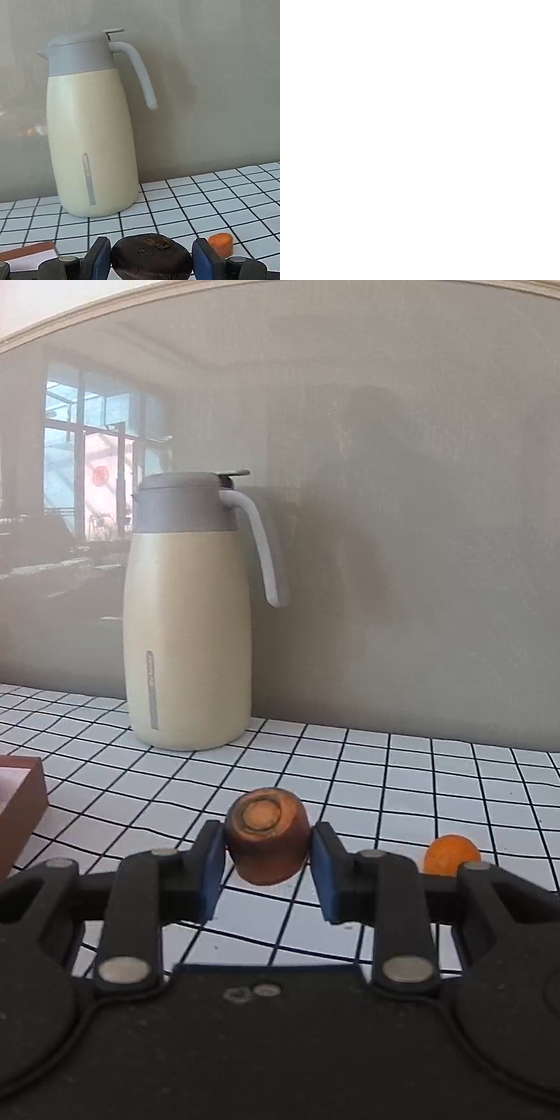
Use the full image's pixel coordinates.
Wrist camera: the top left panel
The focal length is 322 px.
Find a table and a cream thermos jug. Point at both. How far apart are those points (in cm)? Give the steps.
Table: pixel (267, 229), depth ≈ 40.2 cm
Cream thermos jug: pixel (91, 133), depth ≈ 43.9 cm
Difference in the image plane ≈ 27.0 cm
Depth difference = 43.9 − 40.2 = 3.7 cm
Total distance = √(difference in the image plane² + depth difference²) = √(27.0² + 3.7²) = 27.3 cm
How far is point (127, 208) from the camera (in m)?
0.502
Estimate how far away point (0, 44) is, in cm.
50.4
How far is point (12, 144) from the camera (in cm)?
56.1
